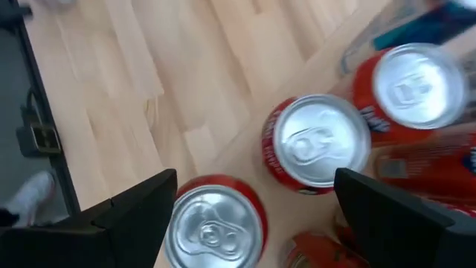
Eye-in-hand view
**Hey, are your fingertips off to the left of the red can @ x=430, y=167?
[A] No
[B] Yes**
B

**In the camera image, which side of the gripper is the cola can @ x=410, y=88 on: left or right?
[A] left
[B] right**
B

